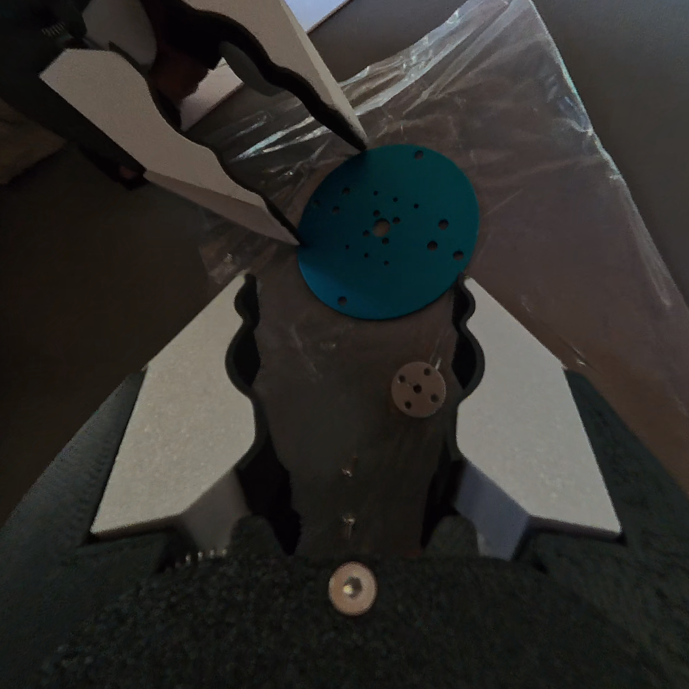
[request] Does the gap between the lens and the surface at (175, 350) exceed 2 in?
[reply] yes
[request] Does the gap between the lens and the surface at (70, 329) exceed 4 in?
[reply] yes
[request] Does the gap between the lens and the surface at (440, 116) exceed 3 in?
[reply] yes
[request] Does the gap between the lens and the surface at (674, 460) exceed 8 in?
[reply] no
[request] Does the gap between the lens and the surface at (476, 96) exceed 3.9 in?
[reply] yes
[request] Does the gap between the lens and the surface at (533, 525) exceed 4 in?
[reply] no
